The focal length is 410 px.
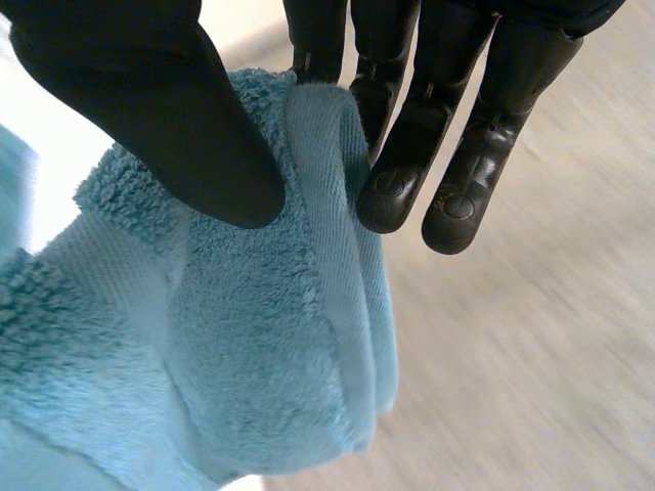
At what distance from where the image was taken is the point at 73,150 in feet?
1.41

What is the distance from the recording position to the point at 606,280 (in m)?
0.47

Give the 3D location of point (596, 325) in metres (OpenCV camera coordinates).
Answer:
(0.312, 0.096, 0.458)

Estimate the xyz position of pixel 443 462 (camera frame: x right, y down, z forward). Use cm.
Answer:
(13.7, 25.2, 45.7)

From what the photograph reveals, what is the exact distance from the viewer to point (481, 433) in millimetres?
456

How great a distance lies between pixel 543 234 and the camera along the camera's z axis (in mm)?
499

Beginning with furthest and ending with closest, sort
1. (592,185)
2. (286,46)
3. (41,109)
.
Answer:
(286,46)
(592,185)
(41,109)

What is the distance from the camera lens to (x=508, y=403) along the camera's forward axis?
18.02 inches

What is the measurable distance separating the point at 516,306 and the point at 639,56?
0.38 metres

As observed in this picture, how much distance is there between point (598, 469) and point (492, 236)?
0.27 meters

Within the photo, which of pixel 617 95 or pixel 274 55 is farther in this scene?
pixel 274 55

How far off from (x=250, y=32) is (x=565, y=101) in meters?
0.52

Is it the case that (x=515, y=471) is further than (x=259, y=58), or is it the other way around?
(x=259, y=58)

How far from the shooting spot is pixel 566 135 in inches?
20.69

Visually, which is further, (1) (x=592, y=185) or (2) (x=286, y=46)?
(2) (x=286, y=46)

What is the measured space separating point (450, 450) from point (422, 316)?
0.508ft

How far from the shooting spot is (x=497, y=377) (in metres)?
0.47

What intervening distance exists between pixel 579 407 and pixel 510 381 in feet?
0.24

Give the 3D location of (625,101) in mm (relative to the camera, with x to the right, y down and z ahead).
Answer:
(393, -183, 520)

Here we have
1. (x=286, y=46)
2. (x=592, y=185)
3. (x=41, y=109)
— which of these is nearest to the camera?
(x=41, y=109)

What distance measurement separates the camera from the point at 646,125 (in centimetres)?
50.6

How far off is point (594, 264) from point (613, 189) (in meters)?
0.10

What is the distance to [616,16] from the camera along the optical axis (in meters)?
0.56
